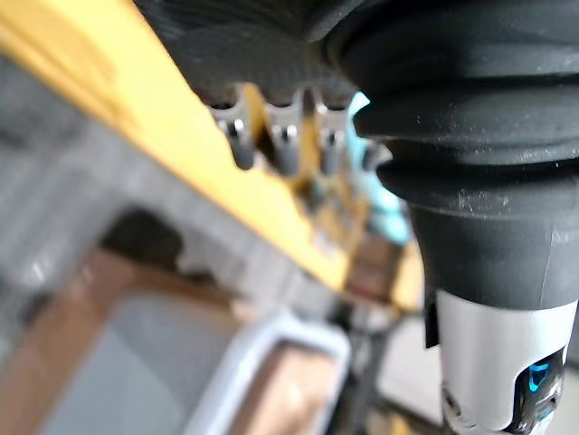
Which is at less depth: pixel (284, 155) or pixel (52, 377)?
pixel (284, 155)
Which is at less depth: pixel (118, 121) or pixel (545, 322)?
pixel (545, 322)
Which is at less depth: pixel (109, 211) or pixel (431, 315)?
pixel (431, 315)
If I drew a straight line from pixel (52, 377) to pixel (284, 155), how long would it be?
49.3 cm
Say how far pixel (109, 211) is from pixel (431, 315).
64.7 cm
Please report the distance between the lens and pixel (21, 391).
40.1 cm
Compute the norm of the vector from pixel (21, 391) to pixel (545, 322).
62.1 cm
